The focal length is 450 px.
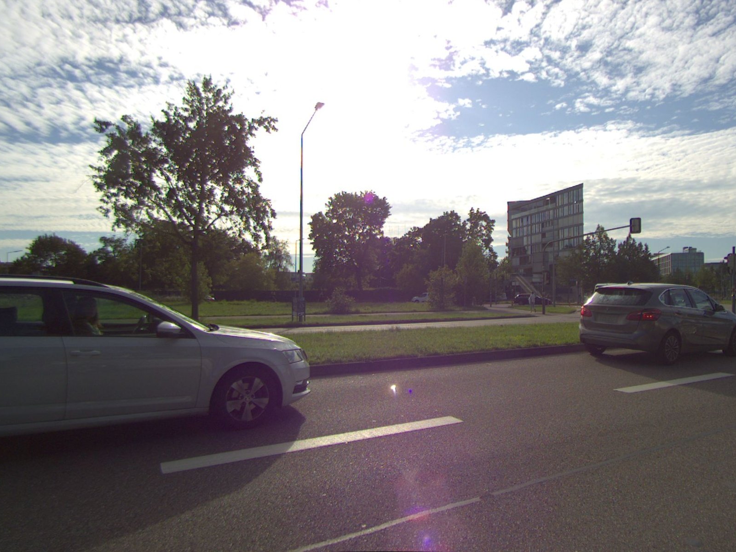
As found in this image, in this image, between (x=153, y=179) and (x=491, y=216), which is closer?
(x=153, y=179)

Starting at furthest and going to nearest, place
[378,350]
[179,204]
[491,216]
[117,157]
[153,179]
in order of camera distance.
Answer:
[491,216] > [179,204] > [153,179] > [117,157] > [378,350]

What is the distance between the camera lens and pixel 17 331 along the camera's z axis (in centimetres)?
386

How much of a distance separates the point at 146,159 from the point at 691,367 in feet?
65.6

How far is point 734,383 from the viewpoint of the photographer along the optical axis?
6.80 meters

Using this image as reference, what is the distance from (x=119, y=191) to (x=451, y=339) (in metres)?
17.1

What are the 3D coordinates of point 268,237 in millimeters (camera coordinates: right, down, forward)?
(-4730, -1795, 22007)

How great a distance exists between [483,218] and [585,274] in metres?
20.2

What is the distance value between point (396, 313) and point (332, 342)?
18.7m

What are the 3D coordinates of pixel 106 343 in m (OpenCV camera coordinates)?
(-2.30, 0.57, 4.11)

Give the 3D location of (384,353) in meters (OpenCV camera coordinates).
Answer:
(0.32, 1.37, 8.26)

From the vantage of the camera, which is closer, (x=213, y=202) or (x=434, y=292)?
(x=213, y=202)

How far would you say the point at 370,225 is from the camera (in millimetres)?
79184

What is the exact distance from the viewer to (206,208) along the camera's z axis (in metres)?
23.0

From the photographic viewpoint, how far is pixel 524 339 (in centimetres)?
1001

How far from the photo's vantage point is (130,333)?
13.5 feet

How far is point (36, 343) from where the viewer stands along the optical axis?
12.7ft

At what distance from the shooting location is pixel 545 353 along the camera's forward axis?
31.4ft

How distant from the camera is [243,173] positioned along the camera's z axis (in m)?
20.5

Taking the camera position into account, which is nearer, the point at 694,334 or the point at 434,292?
the point at 694,334

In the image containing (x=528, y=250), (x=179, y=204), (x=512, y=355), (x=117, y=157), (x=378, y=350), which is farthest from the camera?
(x=528, y=250)

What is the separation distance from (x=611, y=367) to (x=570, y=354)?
49.8 inches

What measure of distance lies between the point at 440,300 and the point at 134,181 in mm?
22958
